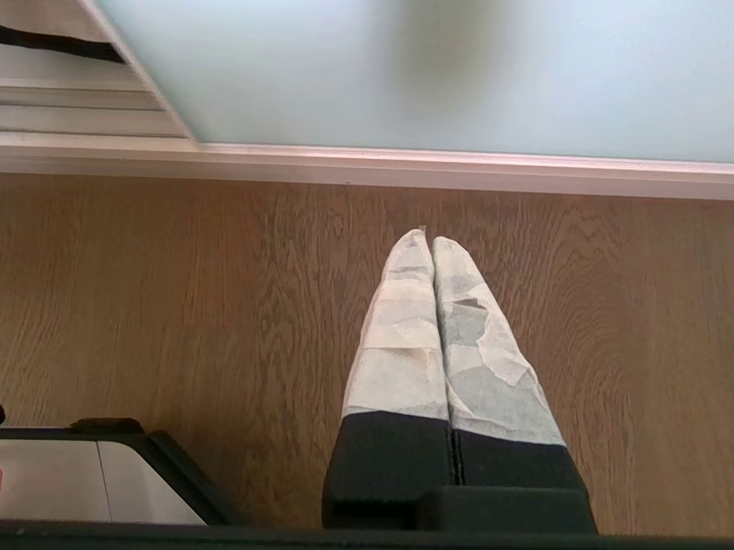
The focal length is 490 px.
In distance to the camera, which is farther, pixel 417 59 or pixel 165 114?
pixel 165 114

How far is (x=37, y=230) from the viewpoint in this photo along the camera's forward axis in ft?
2.491

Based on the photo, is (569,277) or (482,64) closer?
(482,64)

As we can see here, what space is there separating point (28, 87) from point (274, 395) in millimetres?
578

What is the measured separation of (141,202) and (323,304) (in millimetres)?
325

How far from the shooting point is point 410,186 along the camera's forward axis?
2.488 feet

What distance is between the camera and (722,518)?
64.4cm

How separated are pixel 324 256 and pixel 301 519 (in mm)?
363

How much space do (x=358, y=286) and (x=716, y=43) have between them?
1.630 ft

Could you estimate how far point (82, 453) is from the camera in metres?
0.431

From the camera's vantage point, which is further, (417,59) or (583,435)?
(583,435)

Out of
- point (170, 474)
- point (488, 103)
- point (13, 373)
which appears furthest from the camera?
point (13, 373)

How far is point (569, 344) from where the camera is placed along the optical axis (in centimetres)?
69.9

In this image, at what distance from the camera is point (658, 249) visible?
72.7cm

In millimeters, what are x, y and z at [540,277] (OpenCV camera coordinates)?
(257, 4, 721)

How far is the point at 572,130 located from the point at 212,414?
604 mm

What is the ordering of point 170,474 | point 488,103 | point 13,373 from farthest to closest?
point 13,373 → point 488,103 → point 170,474

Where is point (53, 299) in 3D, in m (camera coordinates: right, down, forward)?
(-0.457, 0.037, 0.733)

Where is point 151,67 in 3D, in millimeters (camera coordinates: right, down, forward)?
(-229, -221, 531)

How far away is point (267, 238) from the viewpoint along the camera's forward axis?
74.8 centimetres

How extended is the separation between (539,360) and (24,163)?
0.816 metres

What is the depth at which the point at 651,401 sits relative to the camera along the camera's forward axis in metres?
0.679

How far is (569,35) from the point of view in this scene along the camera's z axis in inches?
17.63
